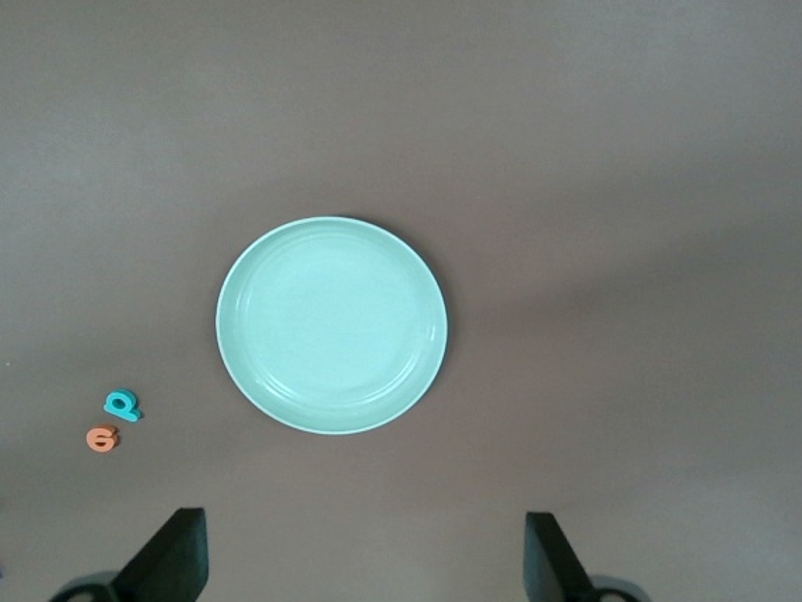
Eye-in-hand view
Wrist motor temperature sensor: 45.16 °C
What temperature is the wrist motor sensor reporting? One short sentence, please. The wrist motor sensor reads 45.16 °C.
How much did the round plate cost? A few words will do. Can't tell from the photo.
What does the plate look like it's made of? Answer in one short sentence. It looks like smooth, slightly shiny plastic or glazed ceramic.
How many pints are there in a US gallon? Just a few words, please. Eight pints.
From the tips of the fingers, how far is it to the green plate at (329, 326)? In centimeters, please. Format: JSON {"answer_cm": 33.3}
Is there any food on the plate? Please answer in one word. No
